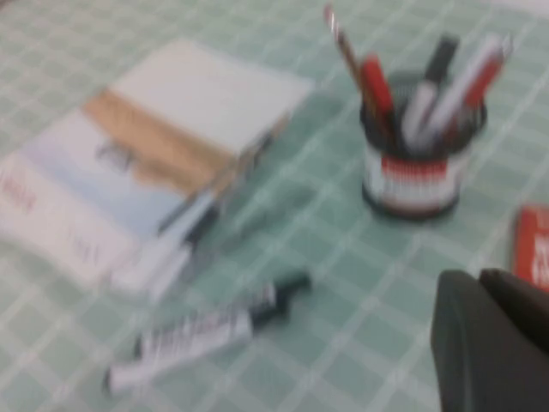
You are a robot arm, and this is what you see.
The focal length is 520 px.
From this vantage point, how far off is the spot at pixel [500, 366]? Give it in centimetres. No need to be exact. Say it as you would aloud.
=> Eight centimetres.
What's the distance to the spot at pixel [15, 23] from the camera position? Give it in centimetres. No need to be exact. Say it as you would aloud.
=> Seventy-six centimetres.
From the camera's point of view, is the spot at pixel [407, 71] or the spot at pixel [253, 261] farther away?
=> The spot at pixel [407, 71].
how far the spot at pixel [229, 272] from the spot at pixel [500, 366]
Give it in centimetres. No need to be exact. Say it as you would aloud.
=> Thirty-seven centimetres.
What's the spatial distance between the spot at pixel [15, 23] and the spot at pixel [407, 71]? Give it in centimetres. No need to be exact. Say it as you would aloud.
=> Fifty-six centimetres.
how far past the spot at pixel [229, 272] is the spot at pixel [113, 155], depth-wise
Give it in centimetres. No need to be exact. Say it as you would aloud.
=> Eleven centimetres.
